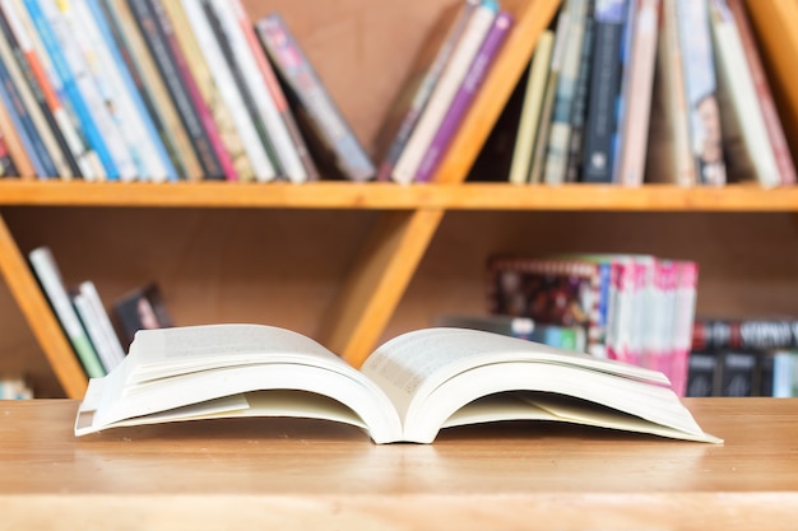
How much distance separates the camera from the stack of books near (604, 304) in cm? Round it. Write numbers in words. one hundred sixty-seven centimetres
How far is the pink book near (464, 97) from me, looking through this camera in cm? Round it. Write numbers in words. one hundred sixty-four centimetres
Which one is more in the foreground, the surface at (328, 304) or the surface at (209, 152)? the surface at (209, 152)
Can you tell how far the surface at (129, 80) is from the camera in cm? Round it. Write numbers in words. one hundred sixty centimetres
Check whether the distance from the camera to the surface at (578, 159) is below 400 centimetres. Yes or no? yes
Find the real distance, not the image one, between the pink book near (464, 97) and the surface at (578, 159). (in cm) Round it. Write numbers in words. fourteen centimetres
